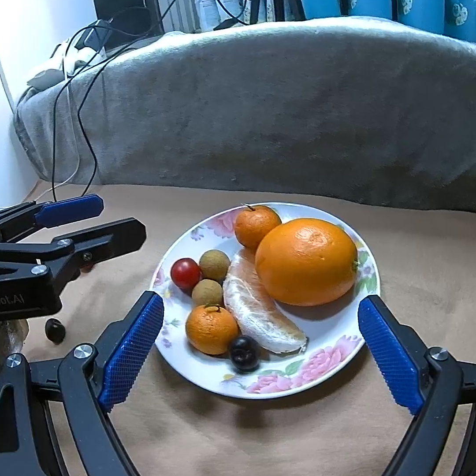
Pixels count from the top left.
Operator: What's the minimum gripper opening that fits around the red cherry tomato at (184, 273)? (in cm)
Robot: 2.5 centimetres
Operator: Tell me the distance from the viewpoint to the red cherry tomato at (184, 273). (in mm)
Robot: 208 millimetres
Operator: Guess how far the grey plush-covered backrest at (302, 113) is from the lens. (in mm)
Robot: 241 millimetres
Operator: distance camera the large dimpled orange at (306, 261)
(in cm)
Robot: 16.8 centimetres
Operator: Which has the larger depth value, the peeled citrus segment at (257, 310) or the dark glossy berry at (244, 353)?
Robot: The peeled citrus segment
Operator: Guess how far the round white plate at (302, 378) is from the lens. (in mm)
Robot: 141 millimetres
